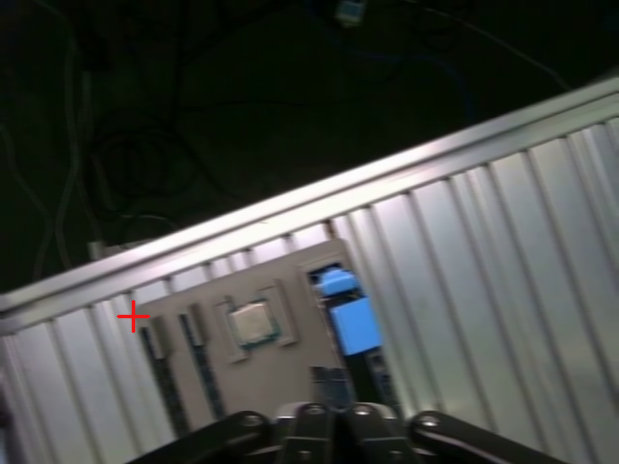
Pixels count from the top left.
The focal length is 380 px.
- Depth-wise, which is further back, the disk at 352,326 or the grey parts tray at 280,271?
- The grey parts tray
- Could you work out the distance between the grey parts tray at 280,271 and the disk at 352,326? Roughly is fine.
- 16 cm
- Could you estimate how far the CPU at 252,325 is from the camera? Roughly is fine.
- 34 cm
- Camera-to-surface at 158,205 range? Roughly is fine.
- 119 cm
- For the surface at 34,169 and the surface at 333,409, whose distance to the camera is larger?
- The surface at 34,169
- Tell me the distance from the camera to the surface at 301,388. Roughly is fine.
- 35 cm
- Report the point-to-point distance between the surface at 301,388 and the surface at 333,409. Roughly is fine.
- 24 cm
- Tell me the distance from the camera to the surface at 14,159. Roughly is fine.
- 122 cm
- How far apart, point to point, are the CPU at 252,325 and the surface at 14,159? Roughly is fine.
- 130 cm
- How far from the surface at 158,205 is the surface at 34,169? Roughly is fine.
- 43 cm
